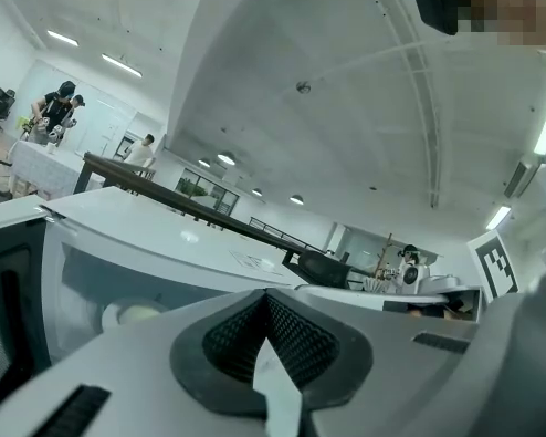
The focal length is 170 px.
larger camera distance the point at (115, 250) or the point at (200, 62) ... point at (200, 62)
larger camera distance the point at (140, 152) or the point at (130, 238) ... point at (140, 152)
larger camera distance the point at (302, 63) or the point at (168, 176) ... point at (168, 176)
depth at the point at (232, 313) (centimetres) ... 7.8
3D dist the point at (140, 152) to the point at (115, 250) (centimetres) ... 389.8
